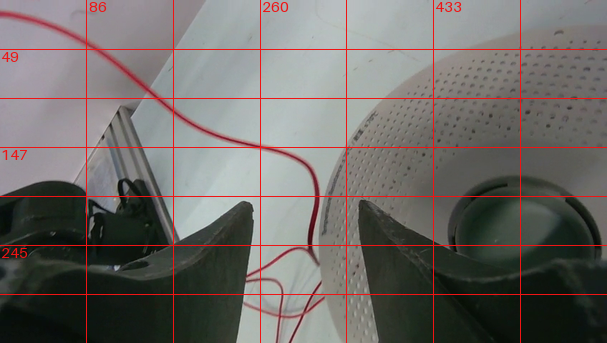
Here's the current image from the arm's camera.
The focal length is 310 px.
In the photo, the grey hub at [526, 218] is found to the right of the gripper.
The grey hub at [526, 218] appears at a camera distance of 13.3 centimeters.
